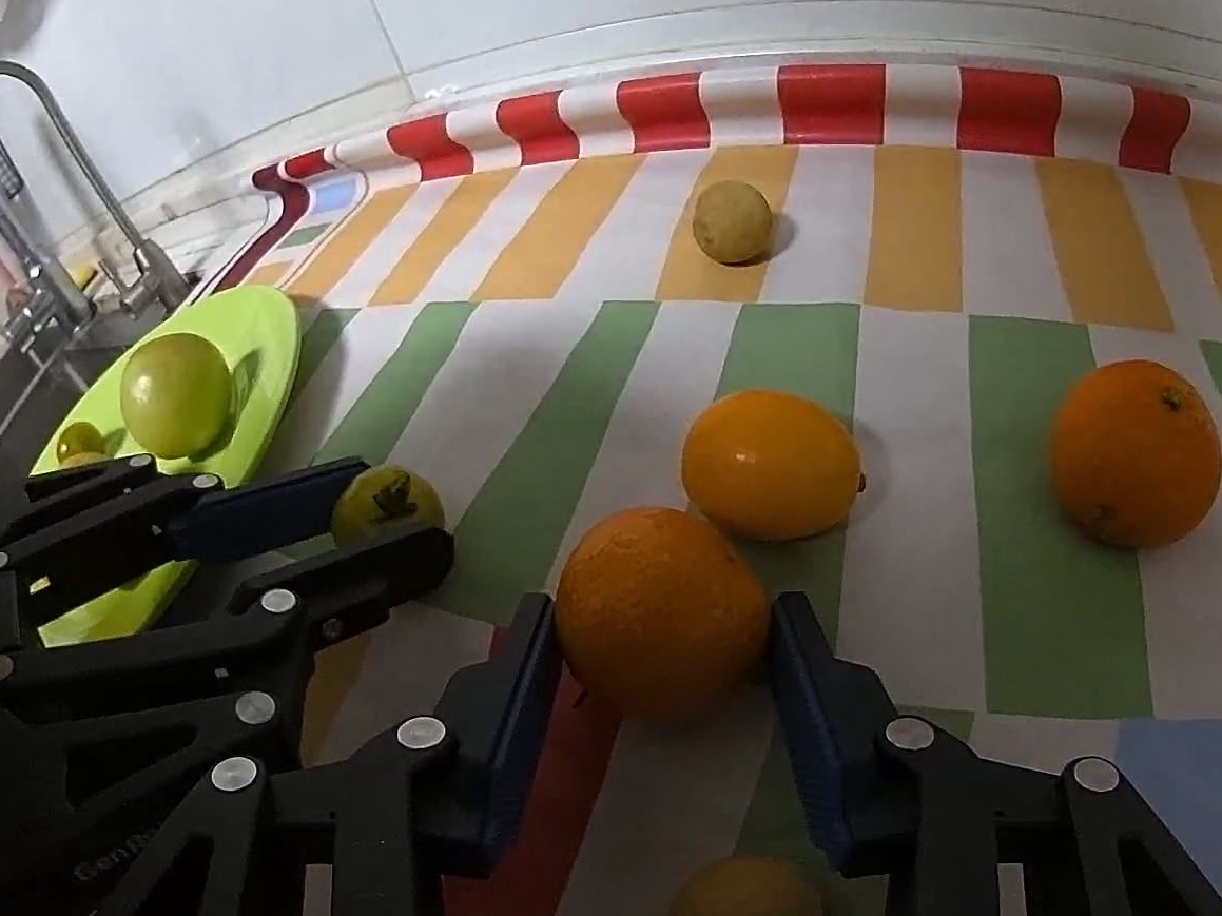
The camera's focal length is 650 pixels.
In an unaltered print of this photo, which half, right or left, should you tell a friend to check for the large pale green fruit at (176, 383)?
Left

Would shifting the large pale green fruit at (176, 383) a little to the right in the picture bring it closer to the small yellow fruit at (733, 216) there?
Yes

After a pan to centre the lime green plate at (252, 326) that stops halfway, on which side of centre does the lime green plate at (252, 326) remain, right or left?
Left

